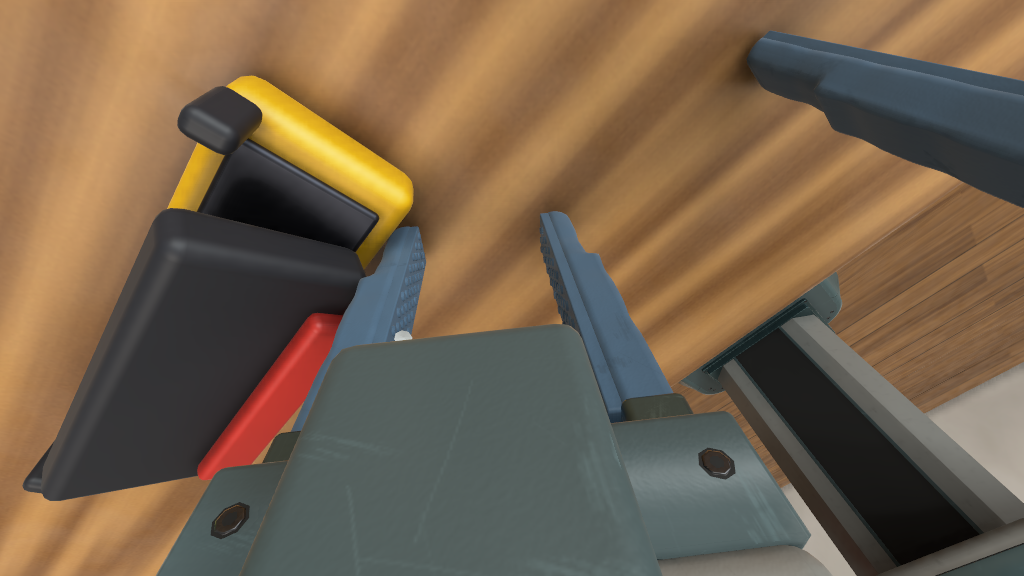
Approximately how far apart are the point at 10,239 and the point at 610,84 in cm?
21.5

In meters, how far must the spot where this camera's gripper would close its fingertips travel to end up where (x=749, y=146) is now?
0.117

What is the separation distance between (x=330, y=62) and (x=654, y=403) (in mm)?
132

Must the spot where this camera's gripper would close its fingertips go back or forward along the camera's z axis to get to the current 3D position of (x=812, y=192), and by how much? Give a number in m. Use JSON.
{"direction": "forward", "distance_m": 0.022}

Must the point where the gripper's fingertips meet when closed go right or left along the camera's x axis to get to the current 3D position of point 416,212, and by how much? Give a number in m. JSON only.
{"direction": "left", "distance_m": 0.025}

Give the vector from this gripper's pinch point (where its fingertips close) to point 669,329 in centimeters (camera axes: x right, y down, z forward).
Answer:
(10.2, 4.4, 6.5)

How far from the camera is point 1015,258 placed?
140.8 cm

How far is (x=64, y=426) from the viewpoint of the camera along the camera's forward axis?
5.10 inches

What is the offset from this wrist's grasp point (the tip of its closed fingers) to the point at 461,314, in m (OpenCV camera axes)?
(-0.012, 0.033, 0.031)

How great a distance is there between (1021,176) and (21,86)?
242 mm

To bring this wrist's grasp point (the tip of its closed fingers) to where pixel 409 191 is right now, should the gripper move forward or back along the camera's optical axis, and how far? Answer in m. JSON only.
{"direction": "back", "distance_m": 0.028}

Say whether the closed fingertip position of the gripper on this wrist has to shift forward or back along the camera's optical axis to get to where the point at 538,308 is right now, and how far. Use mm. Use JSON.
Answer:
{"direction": "forward", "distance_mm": 37}

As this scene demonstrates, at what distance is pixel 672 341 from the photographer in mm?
239

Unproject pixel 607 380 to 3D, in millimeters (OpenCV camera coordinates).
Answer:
(20, 19, 86)

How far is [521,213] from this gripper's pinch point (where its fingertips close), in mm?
20

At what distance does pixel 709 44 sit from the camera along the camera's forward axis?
0.141 meters

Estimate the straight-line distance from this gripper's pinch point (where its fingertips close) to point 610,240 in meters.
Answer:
0.060

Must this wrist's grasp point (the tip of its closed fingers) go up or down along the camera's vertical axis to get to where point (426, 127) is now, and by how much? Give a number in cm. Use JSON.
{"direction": "up", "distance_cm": 3.5}

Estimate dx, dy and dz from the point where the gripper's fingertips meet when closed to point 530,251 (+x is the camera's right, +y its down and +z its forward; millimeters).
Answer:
(21, 4, 15)

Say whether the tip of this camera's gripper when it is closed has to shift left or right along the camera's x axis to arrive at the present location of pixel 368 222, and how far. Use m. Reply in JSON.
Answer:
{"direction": "left", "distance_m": 0.034}
